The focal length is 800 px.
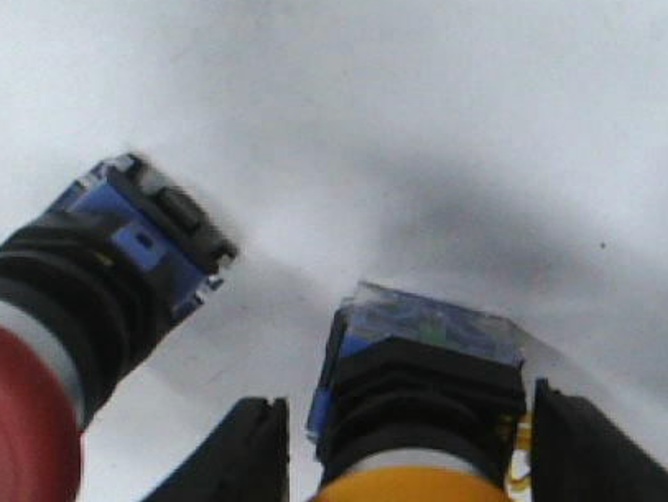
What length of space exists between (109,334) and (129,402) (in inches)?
2.40

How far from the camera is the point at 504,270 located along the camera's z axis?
0.532ft

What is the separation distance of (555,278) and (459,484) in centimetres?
7.4

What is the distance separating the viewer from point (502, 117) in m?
0.15

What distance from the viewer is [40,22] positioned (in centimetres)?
15.8

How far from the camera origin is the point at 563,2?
0.15 meters

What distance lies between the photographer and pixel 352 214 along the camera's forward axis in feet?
0.53

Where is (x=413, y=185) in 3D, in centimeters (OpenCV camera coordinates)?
(1.6, -1.3, 15.9)

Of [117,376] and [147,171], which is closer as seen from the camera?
[117,376]

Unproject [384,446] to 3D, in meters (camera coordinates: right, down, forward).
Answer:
(0.007, 0.027, 0.111)

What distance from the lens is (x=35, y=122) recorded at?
6.43 inches

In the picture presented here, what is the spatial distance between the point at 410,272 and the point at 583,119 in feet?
0.15

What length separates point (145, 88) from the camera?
159 mm

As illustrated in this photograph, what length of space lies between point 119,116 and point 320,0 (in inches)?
1.76

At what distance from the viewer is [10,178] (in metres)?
0.17

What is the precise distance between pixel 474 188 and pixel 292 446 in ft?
0.23

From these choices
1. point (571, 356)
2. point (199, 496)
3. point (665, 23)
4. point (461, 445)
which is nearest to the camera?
point (199, 496)

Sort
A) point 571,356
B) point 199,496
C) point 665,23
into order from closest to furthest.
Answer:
point 199,496, point 665,23, point 571,356

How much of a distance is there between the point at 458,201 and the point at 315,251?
0.03 metres

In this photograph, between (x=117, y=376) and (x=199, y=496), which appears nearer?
(x=199, y=496)

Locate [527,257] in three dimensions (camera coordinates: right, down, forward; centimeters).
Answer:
(3.9, 0.1, 16.1)

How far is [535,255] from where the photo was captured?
0.526ft

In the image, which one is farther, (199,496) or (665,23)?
(665,23)
